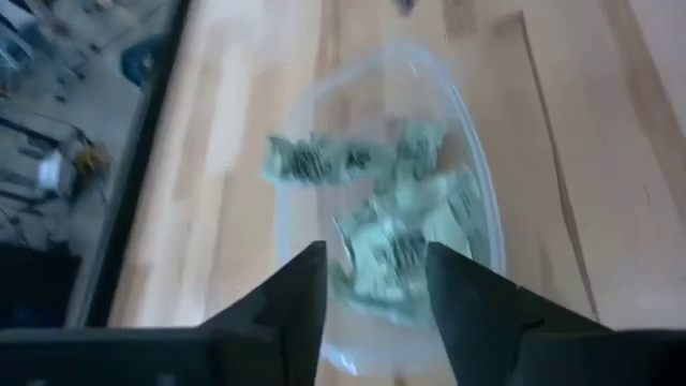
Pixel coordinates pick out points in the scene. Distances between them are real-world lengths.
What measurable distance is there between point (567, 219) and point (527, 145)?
1.58 inches

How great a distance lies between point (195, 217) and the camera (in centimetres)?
28.3

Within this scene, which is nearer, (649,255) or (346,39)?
(649,255)

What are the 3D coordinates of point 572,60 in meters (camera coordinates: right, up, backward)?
(0.111, 0.067, -0.169)

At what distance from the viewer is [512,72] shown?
0.601 feet

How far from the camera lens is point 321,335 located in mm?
92

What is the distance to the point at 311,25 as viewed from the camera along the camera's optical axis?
291mm

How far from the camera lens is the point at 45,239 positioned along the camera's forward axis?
221.2 centimetres

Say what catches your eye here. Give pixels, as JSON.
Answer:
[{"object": "clear tub", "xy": [485, 204]}]

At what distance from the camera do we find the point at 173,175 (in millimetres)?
322

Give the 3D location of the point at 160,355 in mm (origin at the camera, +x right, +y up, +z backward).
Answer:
(-19, -16, -35)

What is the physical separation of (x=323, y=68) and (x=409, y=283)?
0.191 m

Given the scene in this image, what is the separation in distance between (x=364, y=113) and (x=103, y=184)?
2591 millimetres

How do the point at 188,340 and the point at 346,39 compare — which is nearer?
the point at 188,340

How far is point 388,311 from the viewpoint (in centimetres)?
14.6

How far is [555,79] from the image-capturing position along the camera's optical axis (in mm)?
170

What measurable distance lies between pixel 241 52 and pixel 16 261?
2.220 metres

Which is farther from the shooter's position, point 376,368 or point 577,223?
point 376,368
